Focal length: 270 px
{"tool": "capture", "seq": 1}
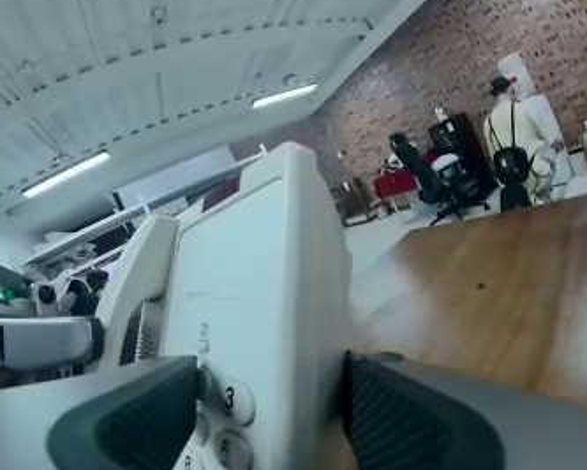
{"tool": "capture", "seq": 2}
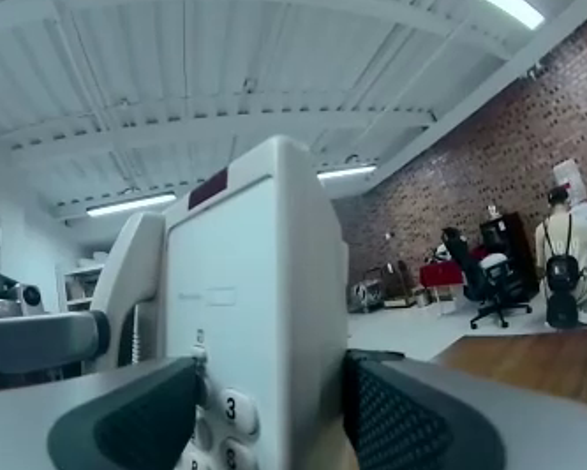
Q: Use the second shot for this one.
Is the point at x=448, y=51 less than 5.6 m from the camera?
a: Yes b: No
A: a
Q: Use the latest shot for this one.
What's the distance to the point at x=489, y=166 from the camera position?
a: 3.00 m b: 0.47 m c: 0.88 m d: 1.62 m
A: a
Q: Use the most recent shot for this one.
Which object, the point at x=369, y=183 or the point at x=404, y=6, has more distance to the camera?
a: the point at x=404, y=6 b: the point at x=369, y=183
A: b
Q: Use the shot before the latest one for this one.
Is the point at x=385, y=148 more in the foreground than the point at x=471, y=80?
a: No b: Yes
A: a
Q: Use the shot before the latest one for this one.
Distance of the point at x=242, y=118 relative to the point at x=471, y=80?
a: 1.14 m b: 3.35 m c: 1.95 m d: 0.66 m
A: b
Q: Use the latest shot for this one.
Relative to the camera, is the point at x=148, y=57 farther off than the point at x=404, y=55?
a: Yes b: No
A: b
